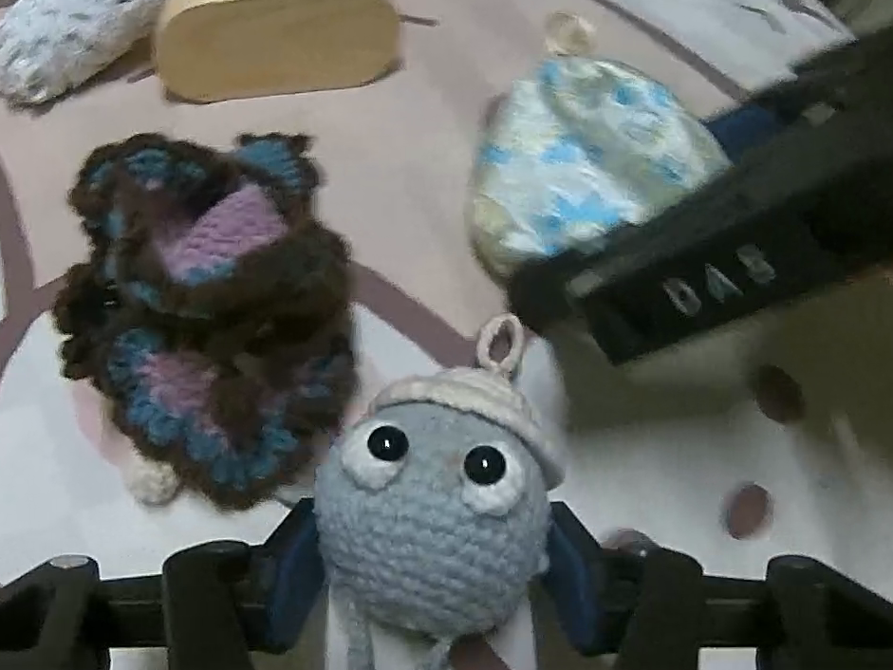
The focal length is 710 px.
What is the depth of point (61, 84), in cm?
23.0
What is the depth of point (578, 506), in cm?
18.3
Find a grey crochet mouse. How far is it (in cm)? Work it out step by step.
Location: (433, 513)
Opposite edges: (319, 534), (548, 501)
Apparent size = sqrt((548 - 319)^2 + (534 - 501)^2) = 231 px
Physical size: about 4.2 cm
Distance = focal length * physical size / apparent size = 710 * 4.2 / 231 = 12.9 cm
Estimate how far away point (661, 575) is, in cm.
9.5
